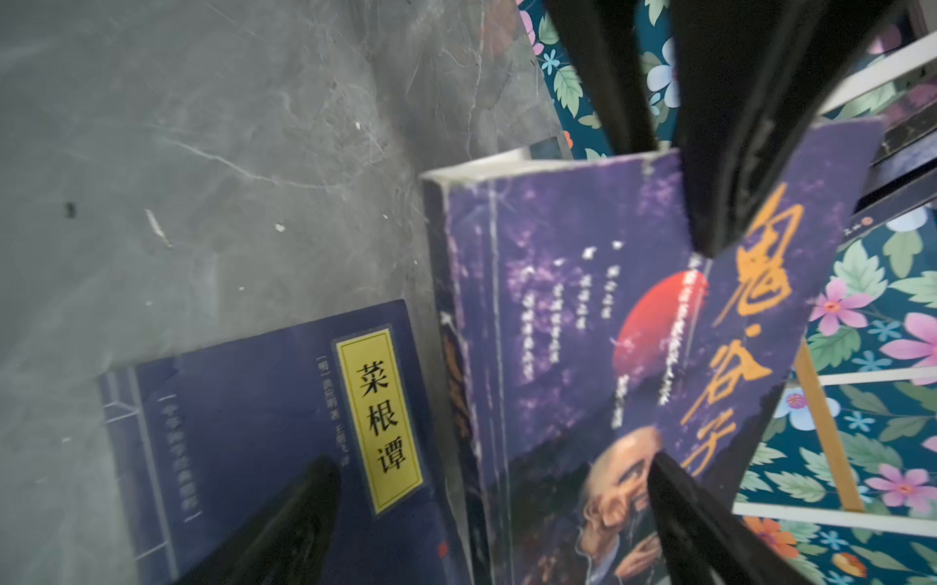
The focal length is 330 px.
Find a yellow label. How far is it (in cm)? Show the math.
Pixel: (366, 354)
Opposite edges: (362, 335), (400, 499)
Apparent size = √((400 − 362)² + (499 − 335)²) = 168 px
Physical size ≈ 9.4 cm
Depth = focal length × physical size / apparent size = 330 × 9.4 / 168 = 18.5 cm
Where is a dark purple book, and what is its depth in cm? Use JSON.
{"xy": [620, 346], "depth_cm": 9.4}
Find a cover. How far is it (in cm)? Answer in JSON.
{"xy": [226, 417], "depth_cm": 15.0}
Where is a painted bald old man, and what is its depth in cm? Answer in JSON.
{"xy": [620, 547], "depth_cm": 14.4}
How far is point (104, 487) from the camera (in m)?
0.13
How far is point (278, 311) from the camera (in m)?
0.19
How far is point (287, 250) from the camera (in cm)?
19.6
